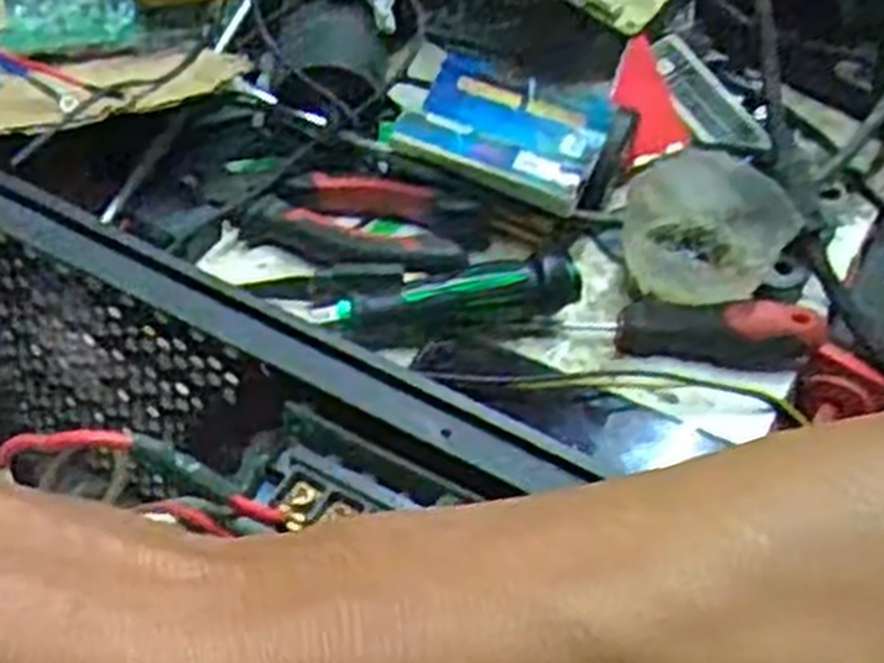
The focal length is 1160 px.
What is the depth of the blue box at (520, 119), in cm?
49.6
